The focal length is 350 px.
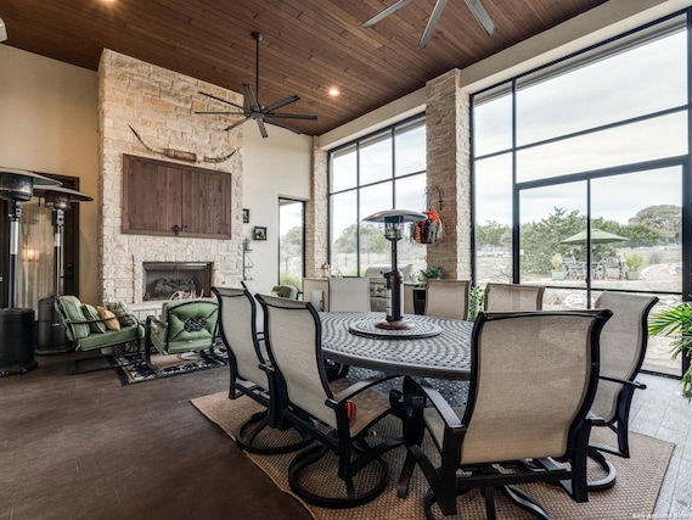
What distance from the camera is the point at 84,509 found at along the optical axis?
5.59 feet

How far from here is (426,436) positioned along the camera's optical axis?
2495mm

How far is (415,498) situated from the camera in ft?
5.85

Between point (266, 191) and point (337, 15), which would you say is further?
point (266, 191)

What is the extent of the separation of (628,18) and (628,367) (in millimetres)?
4043

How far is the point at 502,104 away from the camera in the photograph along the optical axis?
17.1 ft

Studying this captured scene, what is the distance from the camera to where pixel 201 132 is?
5.79 m

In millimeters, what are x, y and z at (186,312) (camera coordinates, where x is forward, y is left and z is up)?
(3670, 1645, -540)

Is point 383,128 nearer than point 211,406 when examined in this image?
No

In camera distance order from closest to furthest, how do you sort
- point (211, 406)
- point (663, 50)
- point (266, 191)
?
1. point (211, 406)
2. point (663, 50)
3. point (266, 191)

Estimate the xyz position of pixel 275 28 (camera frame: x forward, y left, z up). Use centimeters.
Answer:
(437, 87, 284)

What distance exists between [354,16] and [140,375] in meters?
4.63

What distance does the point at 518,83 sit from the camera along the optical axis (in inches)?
197

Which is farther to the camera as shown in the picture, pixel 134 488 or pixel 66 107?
pixel 66 107

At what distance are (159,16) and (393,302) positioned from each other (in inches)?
170

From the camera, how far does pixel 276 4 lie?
13.0 feet

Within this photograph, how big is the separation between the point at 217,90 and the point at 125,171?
2.02m

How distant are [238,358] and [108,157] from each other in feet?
13.6

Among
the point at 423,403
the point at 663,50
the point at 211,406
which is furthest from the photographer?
the point at 663,50

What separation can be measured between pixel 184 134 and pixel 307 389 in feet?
17.2

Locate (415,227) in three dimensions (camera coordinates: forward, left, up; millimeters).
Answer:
(5331, -1041, 494)

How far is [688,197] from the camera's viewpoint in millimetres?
3588

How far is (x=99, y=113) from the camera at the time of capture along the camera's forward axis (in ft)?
16.8
